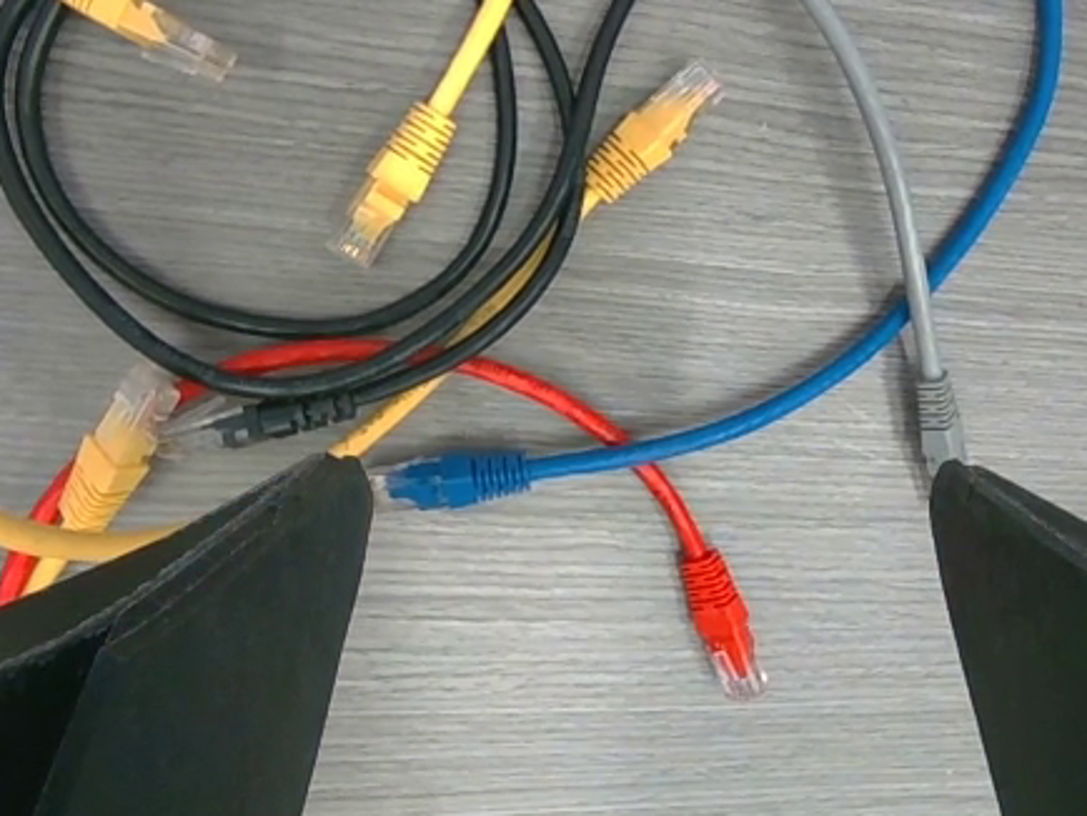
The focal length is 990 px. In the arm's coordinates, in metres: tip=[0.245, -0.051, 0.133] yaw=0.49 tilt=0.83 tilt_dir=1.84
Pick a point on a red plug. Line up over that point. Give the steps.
Red plug: pixel (715, 601)
Spot straight below the gripper: (556, 398)
Gap right in the image ~ 0.043 m
Gap up in the image ~ -0.058 m
Image right, in the arm's axes = (cos(yaw), sin(yaw)) = (cos(0.49), sin(0.49)) = (0.882, 0.471)
Image up, in the arm's axes = (-sin(yaw), cos(yaw)) = (-0.471, 0.882)
Move = gap right * image right + gap up * image up = 0.043 * (0.882, 0.471) + (-0.058) * (-0.471, 0.882) = (0.065, -0.031) m
New position = tip + move = (0.245, -0.051) + (0.065, -0.031) = (0.310, -0.082) m
Length of the move = sqrt(0.065**2 + (-0.031)**2) = 0.072 m
Already lined up (within 0.02 m)? 0.072 >= 0.02, so no
